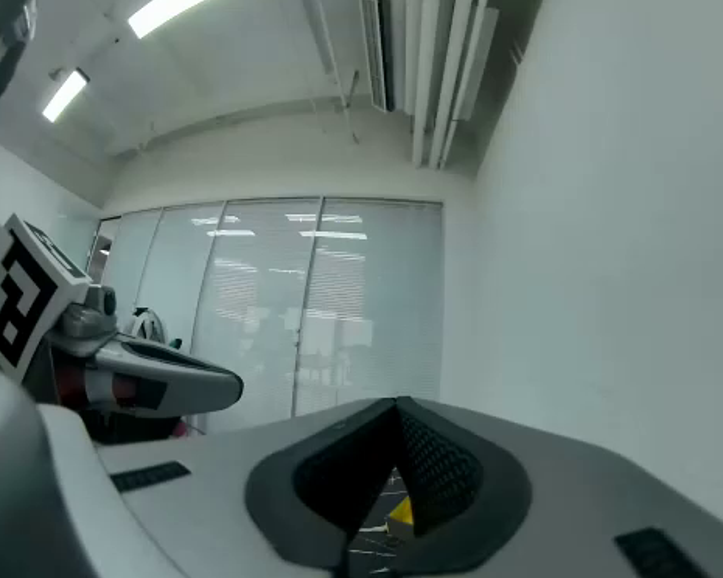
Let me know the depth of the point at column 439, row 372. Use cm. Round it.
160 cm.

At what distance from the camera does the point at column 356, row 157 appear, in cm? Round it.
211 cm.

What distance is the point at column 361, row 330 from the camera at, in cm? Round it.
177 cm.

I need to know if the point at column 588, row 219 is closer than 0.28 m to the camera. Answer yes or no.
No.

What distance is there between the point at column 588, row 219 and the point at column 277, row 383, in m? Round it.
2.11 m.

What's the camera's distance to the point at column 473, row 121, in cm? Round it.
185 cm.

